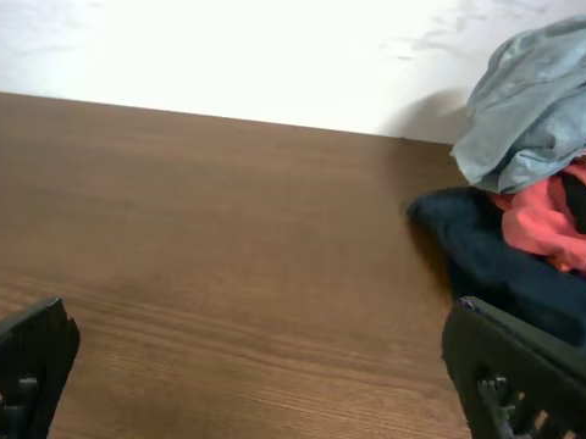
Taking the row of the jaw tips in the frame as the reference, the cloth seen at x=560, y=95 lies above it.
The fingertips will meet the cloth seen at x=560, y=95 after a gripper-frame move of 9.0 inches to the right, 1.3 inches up and 9.4 inches forward.
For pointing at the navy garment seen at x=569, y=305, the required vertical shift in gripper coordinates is down.
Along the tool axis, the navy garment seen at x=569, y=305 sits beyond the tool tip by 5.4 inches.
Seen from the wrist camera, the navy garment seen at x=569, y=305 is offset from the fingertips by 7.9 inches to the right.
